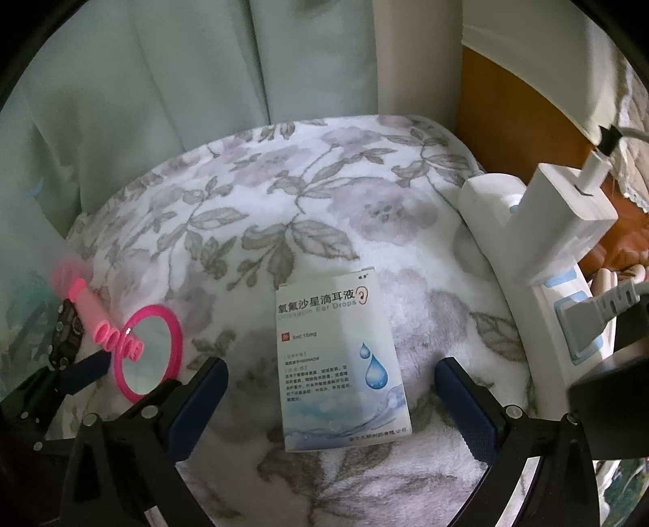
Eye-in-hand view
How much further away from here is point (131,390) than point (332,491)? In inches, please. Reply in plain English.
1.4 inches, approximately.
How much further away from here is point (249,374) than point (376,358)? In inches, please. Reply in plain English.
1.2 inches, approximately.
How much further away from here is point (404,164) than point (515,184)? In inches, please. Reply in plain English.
2.7 inches, approximately.
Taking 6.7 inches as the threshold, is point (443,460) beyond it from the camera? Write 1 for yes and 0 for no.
0
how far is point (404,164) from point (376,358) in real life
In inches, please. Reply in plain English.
6.6 inches
